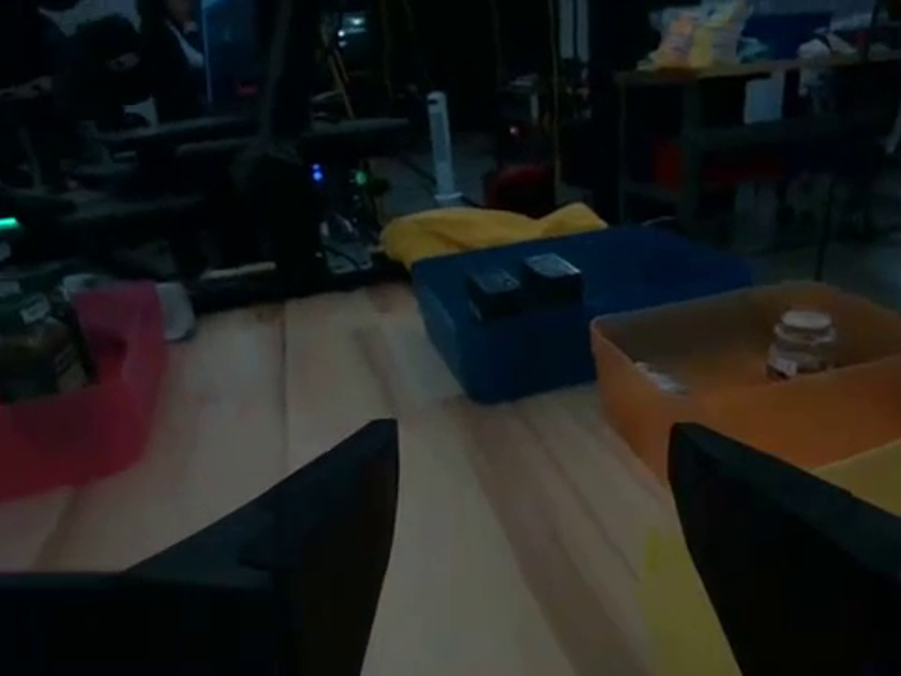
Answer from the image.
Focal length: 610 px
The approach-axis offset between the TCP and the grey-topped jar seen at (802,346) is 27.8 cm.
Taken left-right from the claw, the grey-topped jar seen at (802,346) is located 19.9 cm to the right.
